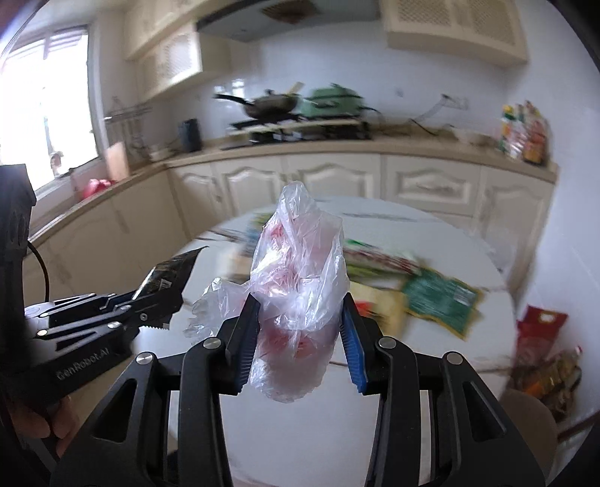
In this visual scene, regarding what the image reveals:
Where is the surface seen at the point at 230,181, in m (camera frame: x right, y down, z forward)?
(-0.317, -0.284, 1.065)

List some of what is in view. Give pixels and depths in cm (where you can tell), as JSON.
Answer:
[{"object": "clear plastic bag", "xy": [300, 285]}, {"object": "green packet", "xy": [443, 300], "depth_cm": 23.5}]

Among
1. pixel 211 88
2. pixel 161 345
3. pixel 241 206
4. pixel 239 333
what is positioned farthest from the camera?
pixel 211 88

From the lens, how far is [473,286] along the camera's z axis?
246 millimetres

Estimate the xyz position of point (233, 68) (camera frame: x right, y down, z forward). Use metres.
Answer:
(-0.443, -1.199, 1.248)

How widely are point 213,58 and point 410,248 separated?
1.591 m

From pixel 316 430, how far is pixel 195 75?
1681mm

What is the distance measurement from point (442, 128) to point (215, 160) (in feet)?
4.021

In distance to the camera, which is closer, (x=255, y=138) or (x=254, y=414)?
(x=254, y=414)

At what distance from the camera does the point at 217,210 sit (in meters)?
1.193

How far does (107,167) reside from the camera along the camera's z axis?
3.702ft

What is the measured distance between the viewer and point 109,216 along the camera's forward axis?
2.858 ft

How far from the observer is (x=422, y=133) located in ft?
3.383

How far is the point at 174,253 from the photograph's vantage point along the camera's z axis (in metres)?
1.307

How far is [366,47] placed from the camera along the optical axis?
923 mm

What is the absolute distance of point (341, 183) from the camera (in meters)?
0.875

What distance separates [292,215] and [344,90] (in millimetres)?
915

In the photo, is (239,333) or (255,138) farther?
(255,138)
